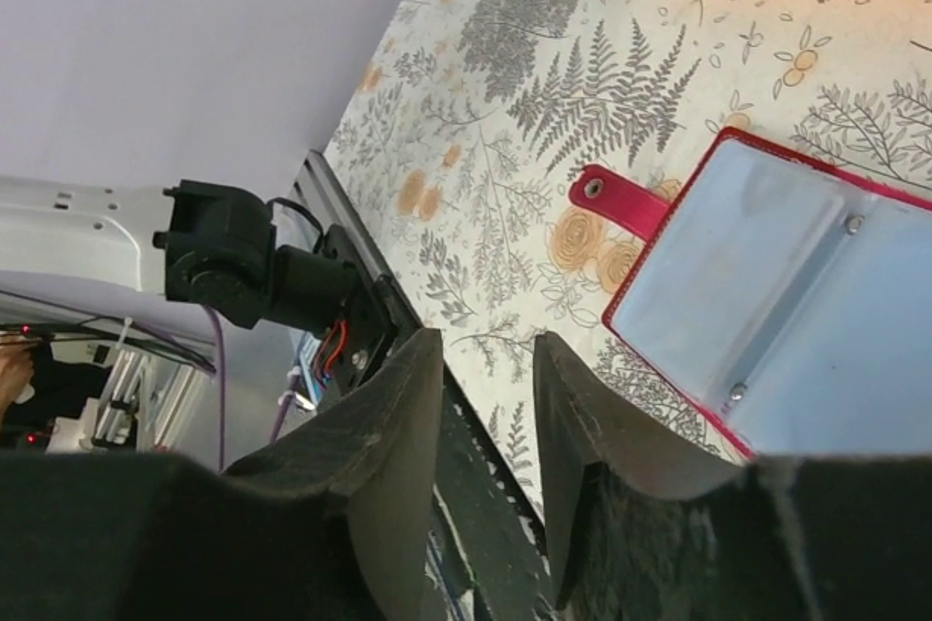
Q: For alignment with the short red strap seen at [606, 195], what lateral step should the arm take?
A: My estimate is 6 centimeters right.
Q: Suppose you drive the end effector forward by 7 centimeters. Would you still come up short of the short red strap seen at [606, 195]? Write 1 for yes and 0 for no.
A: 1
